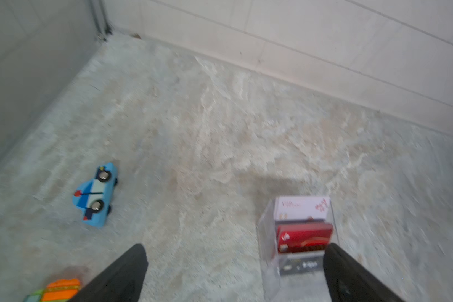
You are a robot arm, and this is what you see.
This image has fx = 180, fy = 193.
1. Seen from the camera, does reaching the red card seen at column 303, row 236 from its right put the hand between the blue toy car seen at column 97, row 194 and the red card seen at column 303, row 236?
[A] no [B] yes
[A] no
2. If the orange-green toy seen at column 56, row 290 gets towed away from the middle of the image, which side goes first, right or left?
[A] left [B] right
[A] left
3. If this photo were flipped left-to-right, on which side would the orange-green toy seen at column 56, row 290 appear, left or right?
[A] left [B] right
[B] right
4. Which side of the gripper, from the camera's view, would a correct description put the red card seen at column 303, row 236 on, right or left?
[A] left [B] right
[B] right
